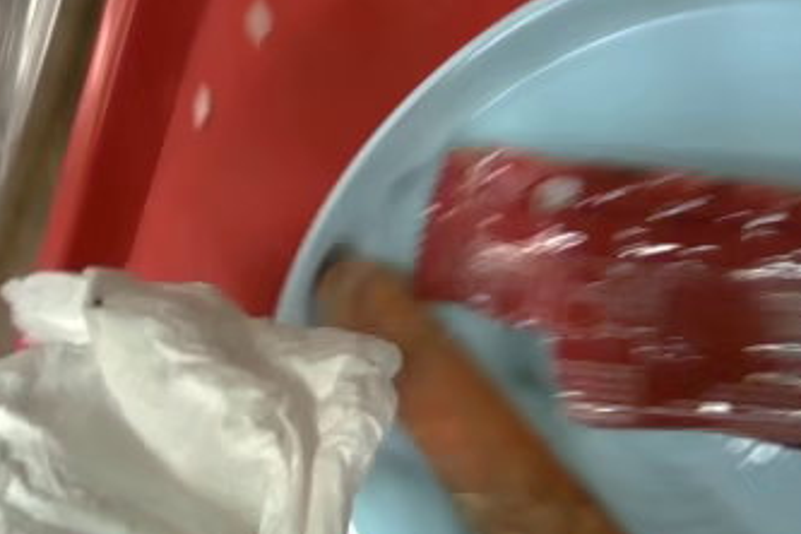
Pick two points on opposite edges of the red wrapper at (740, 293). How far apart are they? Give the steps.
Actual size ~ 4.9 cm
Opposite edges: (724, 432), (753, 184)
Apparent size = sqrt((753 - 724)**2 + (432 - 184)**2) = 250 px
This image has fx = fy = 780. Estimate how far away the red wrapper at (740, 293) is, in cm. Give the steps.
Distance = focal length * actual size / apparent size = 780 * 4.9 / 250 = 15.3 cm
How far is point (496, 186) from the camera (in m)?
0.144
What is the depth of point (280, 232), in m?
0.158
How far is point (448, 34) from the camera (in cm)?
14.6
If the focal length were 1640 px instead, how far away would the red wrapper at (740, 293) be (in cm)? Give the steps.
Distance = focal length * actual size / apparent size = 1640 * 4.9 / 250 = 32.1 cm
